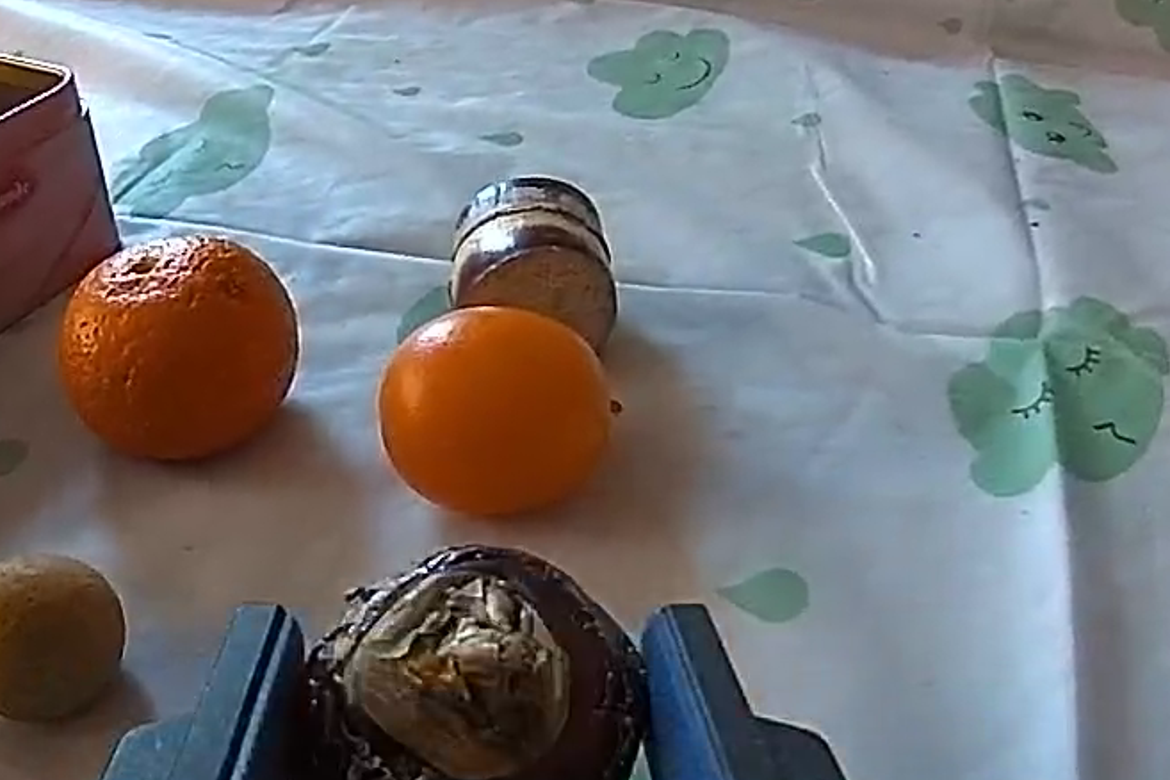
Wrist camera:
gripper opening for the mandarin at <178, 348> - 2 inches
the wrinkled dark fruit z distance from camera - 4 inches
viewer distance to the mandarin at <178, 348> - 7 inches
